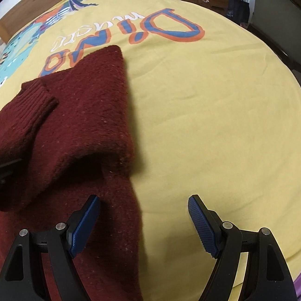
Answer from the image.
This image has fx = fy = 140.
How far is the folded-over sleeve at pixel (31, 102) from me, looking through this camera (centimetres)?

About 15.1 cm.

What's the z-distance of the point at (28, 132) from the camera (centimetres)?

About 13.0 cm from the camera.

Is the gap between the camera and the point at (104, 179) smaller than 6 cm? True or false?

False.

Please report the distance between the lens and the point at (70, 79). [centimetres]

That's 15.2 cm.

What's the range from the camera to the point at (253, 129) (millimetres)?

I'd estimate 132 mm.

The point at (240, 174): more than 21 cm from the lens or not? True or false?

False.

